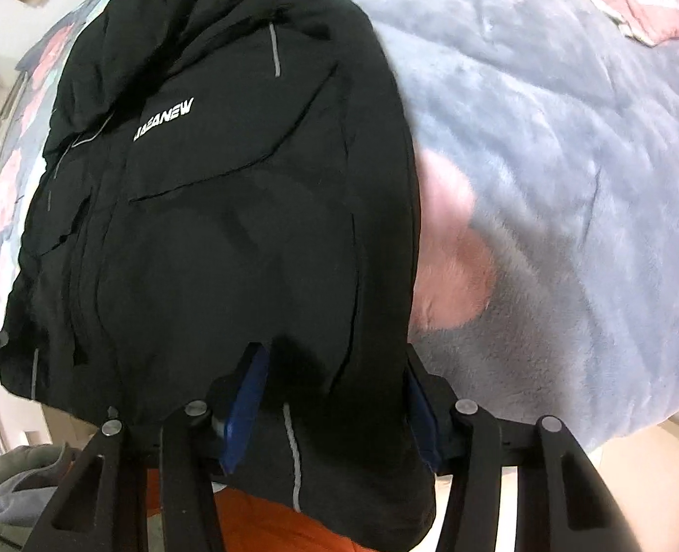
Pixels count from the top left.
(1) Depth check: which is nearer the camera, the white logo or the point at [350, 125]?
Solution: The point at [350, 125]
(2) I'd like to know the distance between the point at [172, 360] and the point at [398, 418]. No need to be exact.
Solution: Around 0.12m
